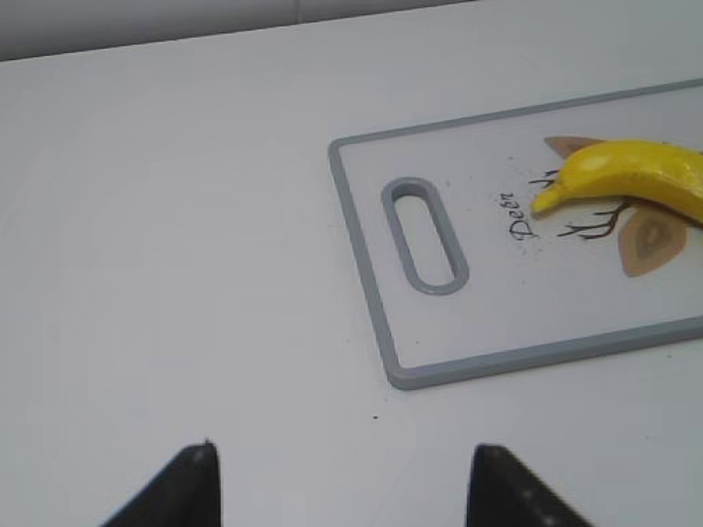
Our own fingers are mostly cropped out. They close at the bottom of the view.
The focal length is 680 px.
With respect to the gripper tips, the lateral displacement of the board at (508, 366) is 9.8 centimetres right.
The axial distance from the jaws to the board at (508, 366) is 25.7 centimetres.
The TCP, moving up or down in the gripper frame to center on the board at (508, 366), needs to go 9.2 centimetres down.
